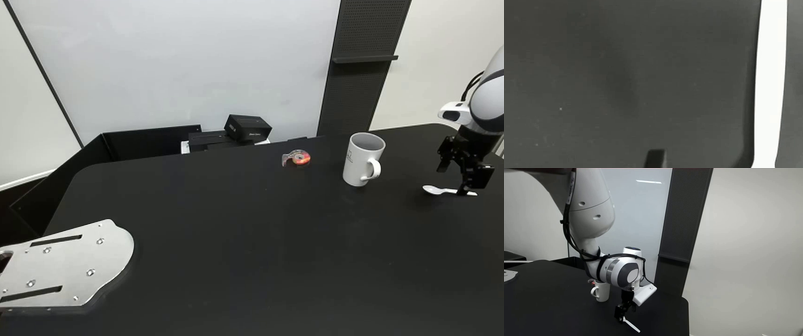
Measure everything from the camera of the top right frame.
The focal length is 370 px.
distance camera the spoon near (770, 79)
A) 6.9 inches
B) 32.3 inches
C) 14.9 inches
A

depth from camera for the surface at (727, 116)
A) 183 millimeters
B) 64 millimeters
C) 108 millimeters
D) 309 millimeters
A

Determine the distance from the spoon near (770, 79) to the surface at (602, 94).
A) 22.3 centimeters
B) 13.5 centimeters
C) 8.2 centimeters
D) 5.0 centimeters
C

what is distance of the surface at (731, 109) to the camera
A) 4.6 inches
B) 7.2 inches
B

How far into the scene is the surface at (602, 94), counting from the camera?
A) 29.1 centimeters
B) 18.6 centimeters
B

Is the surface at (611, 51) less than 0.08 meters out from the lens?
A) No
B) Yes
A

